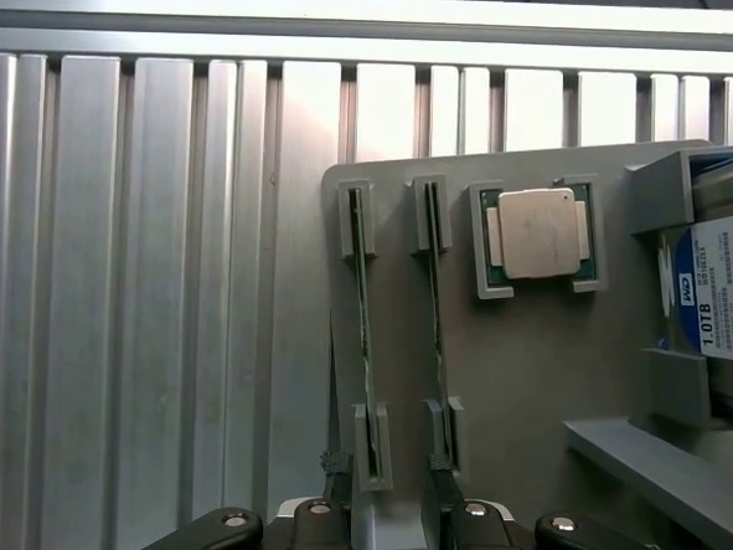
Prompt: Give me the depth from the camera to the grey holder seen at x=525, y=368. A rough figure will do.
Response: 10 inches

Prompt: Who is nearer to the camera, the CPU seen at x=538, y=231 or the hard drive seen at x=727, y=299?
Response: the hard drive

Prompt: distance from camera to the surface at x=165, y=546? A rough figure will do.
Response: 3 inches

